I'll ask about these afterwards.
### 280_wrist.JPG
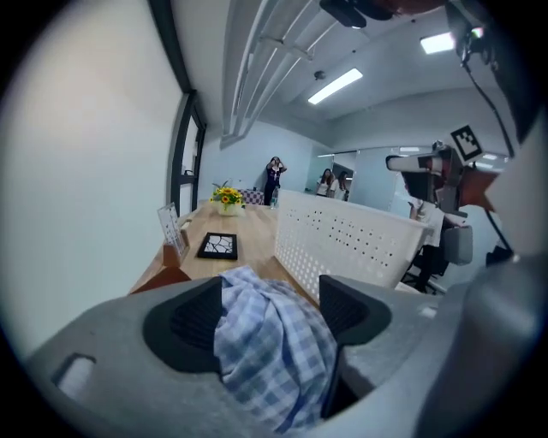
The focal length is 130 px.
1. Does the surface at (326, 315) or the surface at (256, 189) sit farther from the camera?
the surface at (256, 189)
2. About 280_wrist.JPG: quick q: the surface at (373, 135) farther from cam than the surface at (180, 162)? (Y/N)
Y
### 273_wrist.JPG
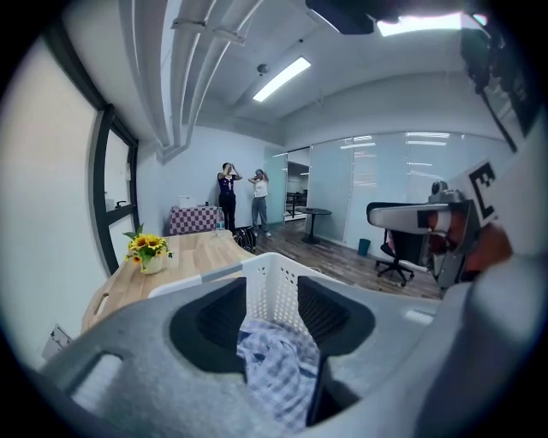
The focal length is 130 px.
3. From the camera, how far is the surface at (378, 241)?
1.90 metres
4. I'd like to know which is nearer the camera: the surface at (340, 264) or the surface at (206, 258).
the surface at (206, 258)
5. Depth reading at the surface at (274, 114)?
2.86 metres
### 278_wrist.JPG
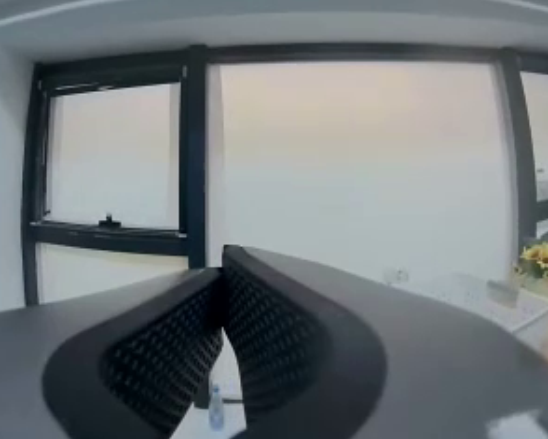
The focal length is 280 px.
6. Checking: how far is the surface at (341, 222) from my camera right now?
1.31 metres
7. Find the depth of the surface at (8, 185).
1.00 metres
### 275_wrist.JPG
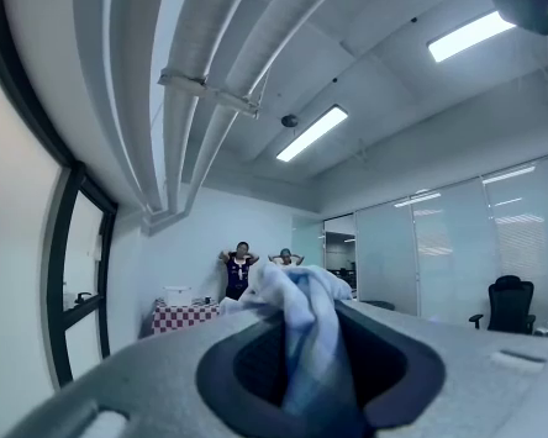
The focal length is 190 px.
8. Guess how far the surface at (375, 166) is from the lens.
2.73 metres
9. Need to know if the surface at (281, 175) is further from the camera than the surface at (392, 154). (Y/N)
Y
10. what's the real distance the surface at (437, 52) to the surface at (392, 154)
1.74 metres
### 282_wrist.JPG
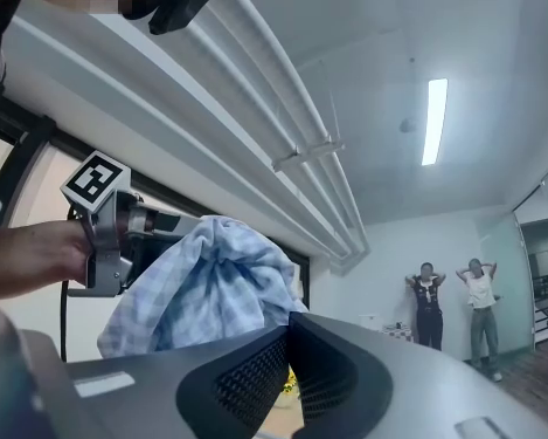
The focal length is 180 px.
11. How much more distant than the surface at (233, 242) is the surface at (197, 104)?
0.55 metres
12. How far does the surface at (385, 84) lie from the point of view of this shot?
1.37 metres
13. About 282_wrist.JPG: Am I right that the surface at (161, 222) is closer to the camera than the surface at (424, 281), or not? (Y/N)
Y
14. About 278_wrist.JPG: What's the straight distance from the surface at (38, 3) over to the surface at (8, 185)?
0.89 metres
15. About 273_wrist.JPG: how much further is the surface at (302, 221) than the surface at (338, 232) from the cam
1.43 metres
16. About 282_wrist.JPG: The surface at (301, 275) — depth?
2.02 metres
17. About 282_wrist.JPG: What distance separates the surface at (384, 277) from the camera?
2.24 metres
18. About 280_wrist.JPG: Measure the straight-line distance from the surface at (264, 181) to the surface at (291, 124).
1.64 metres
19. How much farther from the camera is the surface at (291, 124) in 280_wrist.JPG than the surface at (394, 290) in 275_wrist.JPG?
0.67 metres
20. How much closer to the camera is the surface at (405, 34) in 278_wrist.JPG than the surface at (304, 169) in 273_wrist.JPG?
2.46 metres
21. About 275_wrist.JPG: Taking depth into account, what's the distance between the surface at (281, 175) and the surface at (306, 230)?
1.16 metres
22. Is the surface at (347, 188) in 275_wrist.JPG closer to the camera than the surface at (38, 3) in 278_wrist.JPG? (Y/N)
N
